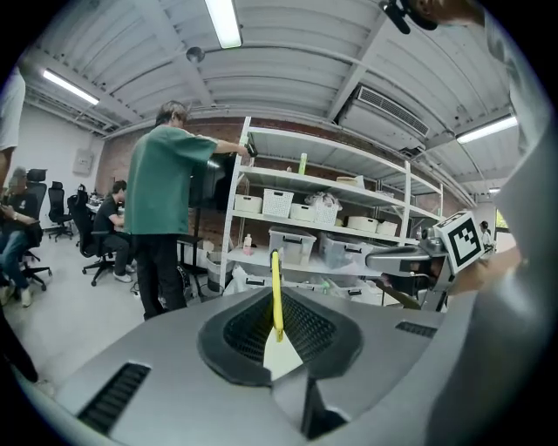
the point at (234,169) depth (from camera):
113.9 cm.
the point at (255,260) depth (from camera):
120.4 cm.
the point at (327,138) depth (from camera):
175.4 cm.
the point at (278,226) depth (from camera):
182.4 cm.
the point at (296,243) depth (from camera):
112.1 cm.
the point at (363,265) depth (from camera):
112.4 cm.
